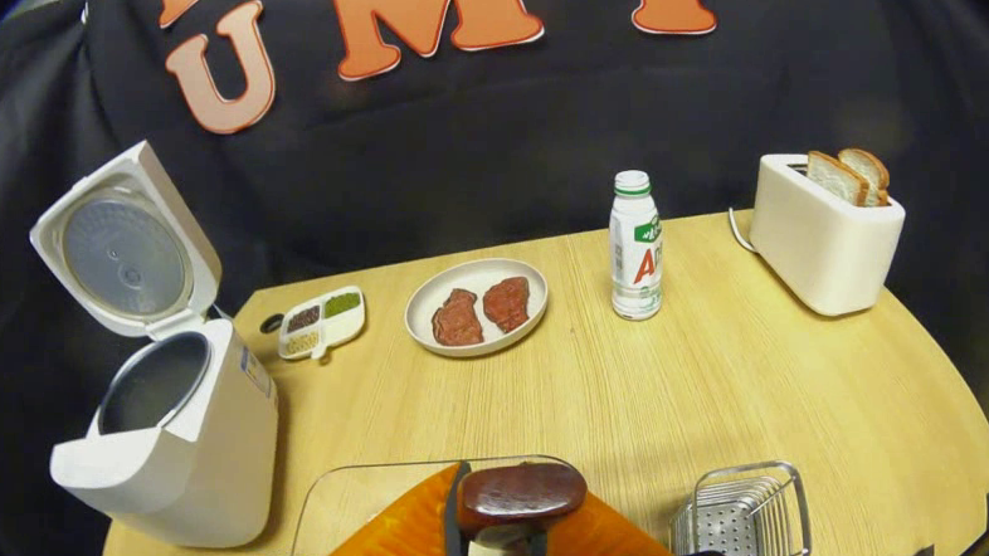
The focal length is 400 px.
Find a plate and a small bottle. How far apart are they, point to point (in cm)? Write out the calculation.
Plate: at (478, 273), depth ≈ 65.6 cm
Small bottle: at (634, 216), depth ≈ 40.8 cm
Offset across the image ≈ 18.4 cm
Depth offset = 65.6 - 40.8 = 24.8 cm
Distance = √(offset across the image² + depth offset²) = √(18.4² + 24.8²) = 30.9 cm
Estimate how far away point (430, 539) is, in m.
0.090
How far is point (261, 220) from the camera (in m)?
0.819
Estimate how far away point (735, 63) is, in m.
0.514
